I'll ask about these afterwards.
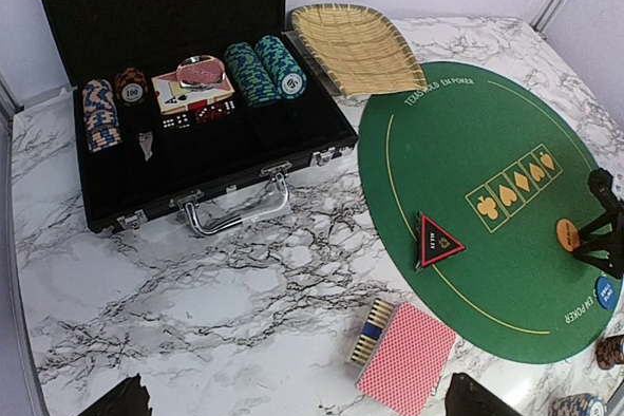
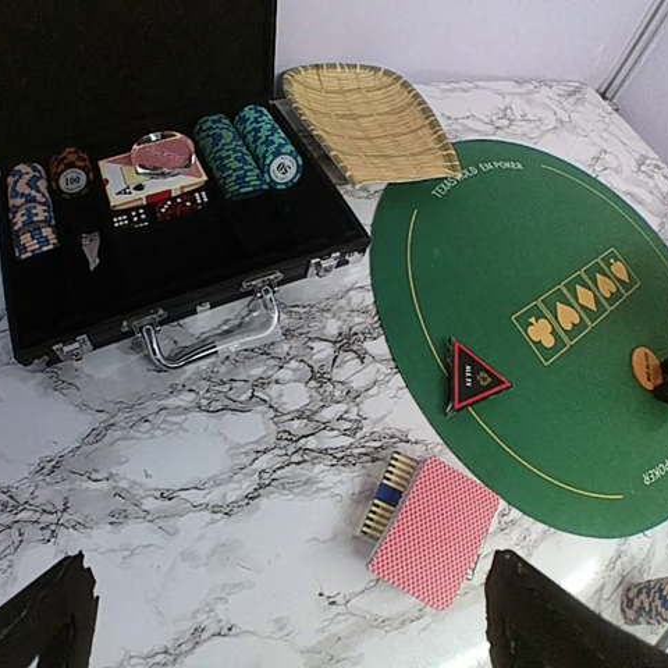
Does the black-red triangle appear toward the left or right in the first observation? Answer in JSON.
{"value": "right"}

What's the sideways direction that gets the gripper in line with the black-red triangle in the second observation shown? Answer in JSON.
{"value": "right"}

